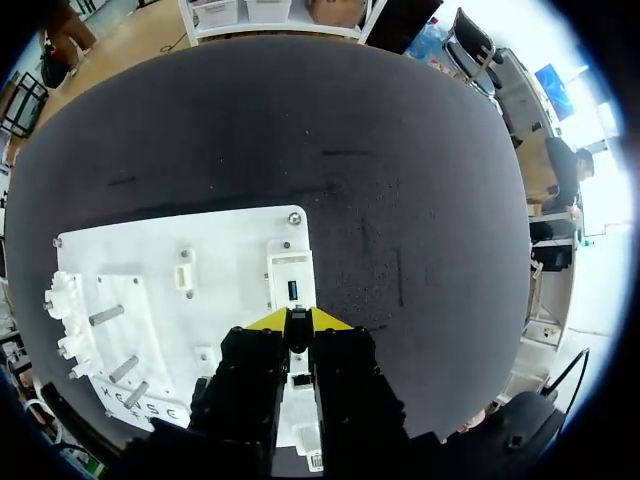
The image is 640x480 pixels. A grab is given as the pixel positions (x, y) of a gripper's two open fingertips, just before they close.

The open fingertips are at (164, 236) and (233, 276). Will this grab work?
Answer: No

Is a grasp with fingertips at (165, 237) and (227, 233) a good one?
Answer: No

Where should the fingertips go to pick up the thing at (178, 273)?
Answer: [[168, 275], [206, 276]]

